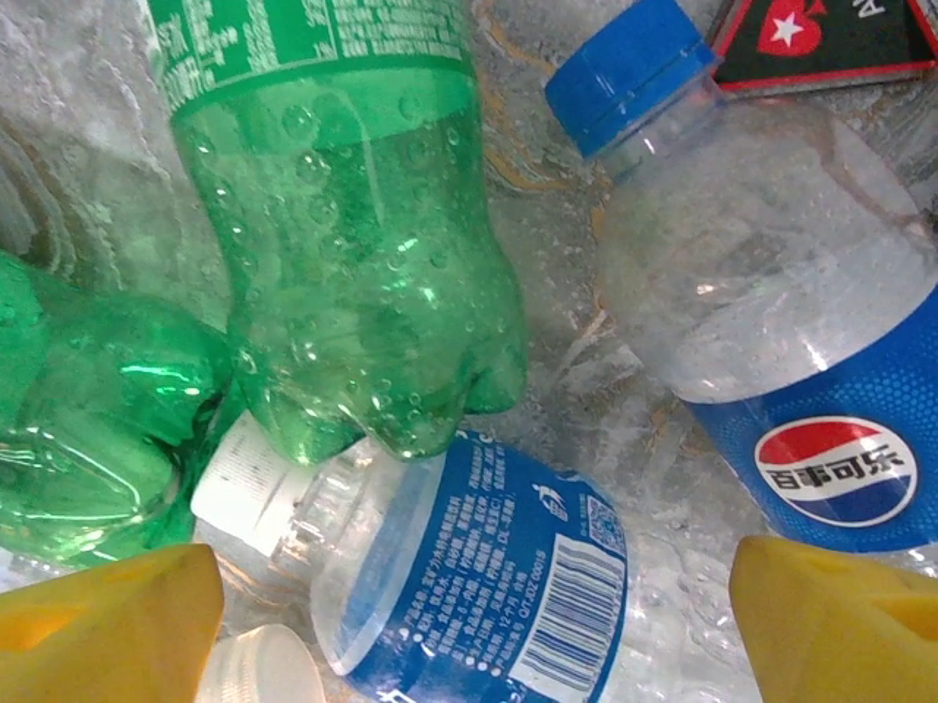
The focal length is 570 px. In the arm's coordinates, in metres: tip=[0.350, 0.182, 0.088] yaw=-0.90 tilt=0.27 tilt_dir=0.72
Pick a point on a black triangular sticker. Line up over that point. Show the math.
Black triangular sticker: pixel (777, 44)
Where the gripper would land: (477, 513)
Error right in the picture ≈ 0.073 m
Error up in the picture ≈ 0.099 m
Picture right, in the arm's axes = (cos(yaw), sin(yaw)) = (cos(-0.90), sin(-0.90)) = (0.622, -0.783)
Picture up, in the arm's axes = (-sin(yaw), cos(yaw)) = (0.783, 0.622)
Move = error right × picture right + error up × picture up = 0.073 × (0.622, -0.783) + 0.099 × (0.783, 0.622) = (0.123, 0.004) m
New position = tip + move = (0.350, 0.182) + (0.123, 0.004) = (0.473, 0.186) m
Distance to move = √(0.123² + 0.004²) = 0.123 m
Lined up before the move (within 0.02 m)? 0.123 ≥ 0.02, so no
